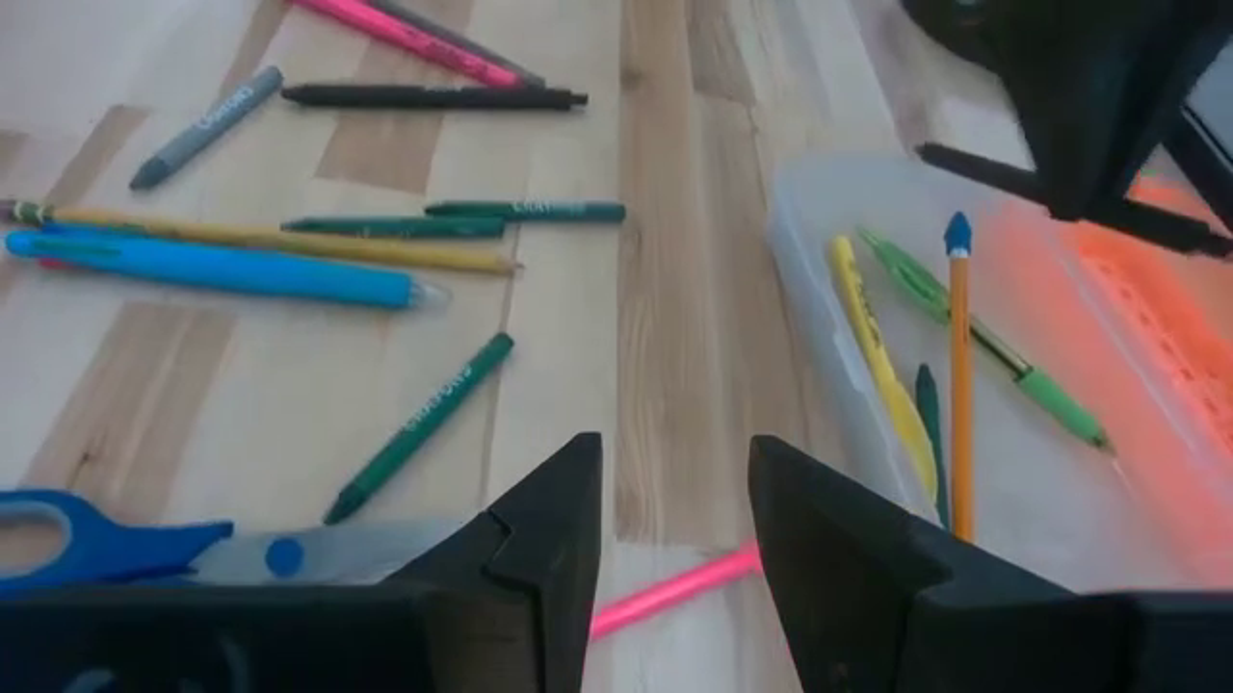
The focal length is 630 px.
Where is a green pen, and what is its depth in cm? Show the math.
Location: (447, 401)
Opposite edges: (327, 525), (508, 336)
Apparent span = √((508 − 327)² + (525 − 336)²) = 262 px
Actual span ≈ 8.8 cm
Distance = focal length × actual span / apparent span = 630 × 8.8 / 262 = 21.2 cm
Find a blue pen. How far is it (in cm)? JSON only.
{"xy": [262, 272], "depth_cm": 22.5}
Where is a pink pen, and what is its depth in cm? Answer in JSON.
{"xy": [426, 47], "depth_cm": 32.5}
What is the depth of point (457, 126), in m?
0.305
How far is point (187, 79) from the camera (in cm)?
28.4
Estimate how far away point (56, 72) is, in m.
0.270
